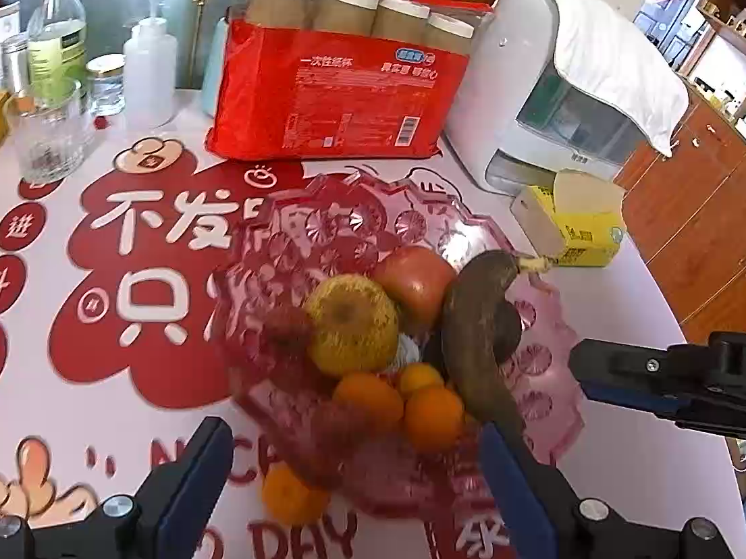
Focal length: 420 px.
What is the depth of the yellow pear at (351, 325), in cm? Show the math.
True span ≈ 6.4 cm
Edges: (347, 274), (356, 372)
Apparent span = √((356 − 347)² + (372 − 274)²) = 98 px
Distance = focal length × true span / apparent span = 420 × 6.4 / 98 = 27.4 cm
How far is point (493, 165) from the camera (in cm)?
47.6
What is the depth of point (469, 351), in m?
0.26
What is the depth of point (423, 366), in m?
0.29
